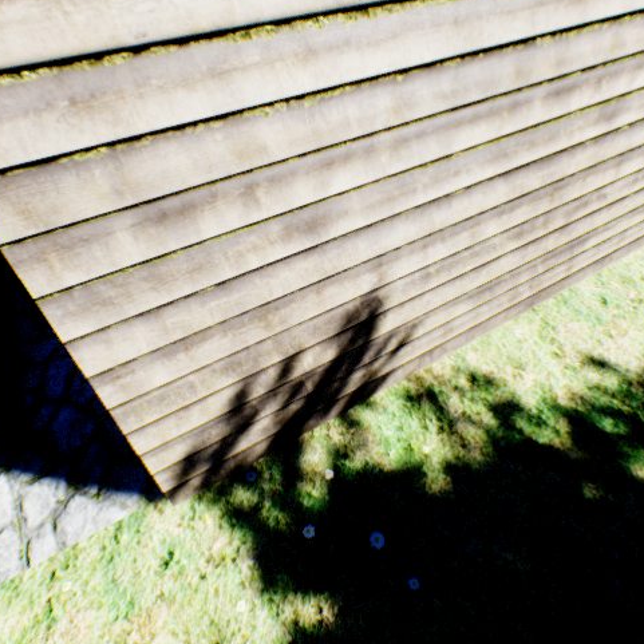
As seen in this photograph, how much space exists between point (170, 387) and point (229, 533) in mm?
1176

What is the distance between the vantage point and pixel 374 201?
1967mm

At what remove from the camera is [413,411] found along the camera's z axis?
3255 mm

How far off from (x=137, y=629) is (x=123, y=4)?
2.86 m

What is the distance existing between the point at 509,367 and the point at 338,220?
226cm

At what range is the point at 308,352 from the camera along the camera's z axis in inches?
98.3

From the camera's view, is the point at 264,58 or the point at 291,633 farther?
the point at 291,633

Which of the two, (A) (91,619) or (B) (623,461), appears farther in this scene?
(B) (623,461)

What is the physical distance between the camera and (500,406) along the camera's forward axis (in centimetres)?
328

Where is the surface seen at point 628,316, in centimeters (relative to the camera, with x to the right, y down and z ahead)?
(265, -7, 384)

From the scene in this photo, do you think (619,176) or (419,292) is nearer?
(419,292)

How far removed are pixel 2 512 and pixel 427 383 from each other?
303 centimetres

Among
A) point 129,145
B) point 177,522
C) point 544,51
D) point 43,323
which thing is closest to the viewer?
point 129,145

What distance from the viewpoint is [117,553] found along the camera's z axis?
2.66 m

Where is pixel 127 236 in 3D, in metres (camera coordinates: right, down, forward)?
(-0.68, -0.30, 1.44)

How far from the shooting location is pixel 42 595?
2.52 m

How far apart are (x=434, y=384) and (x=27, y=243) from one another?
9.38 ft

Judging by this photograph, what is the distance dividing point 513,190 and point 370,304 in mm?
1092

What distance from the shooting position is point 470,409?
326 centimetres

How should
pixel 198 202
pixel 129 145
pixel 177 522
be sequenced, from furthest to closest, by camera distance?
pixel 177 522
pixel 198 202
pixel 129 145

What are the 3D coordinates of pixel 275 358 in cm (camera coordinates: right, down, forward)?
(-26, 19, 236)

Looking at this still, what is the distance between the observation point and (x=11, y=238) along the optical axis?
4.10ft

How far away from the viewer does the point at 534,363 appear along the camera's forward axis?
3.52 m
